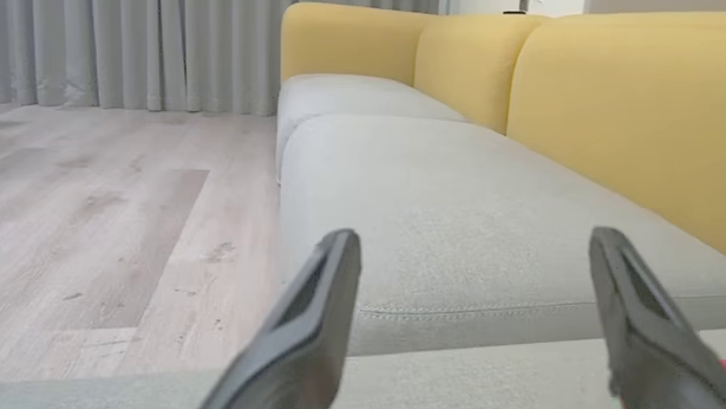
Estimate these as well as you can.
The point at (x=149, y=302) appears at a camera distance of 50.8 inches.
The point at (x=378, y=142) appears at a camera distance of 45.5 inches.
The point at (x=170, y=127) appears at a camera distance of 122.5 inches.
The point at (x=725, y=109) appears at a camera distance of 30.4 inches.
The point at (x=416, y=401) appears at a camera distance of 13.5 inches.
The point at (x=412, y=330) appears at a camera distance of 21.5 inches.
